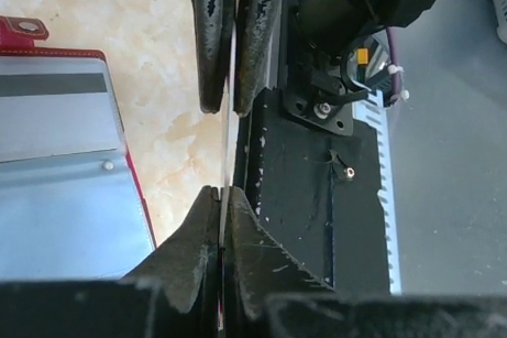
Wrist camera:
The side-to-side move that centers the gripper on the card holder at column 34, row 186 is 9.5 centimeters to the left.
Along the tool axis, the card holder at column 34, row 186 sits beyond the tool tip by 5.5 centimeters.
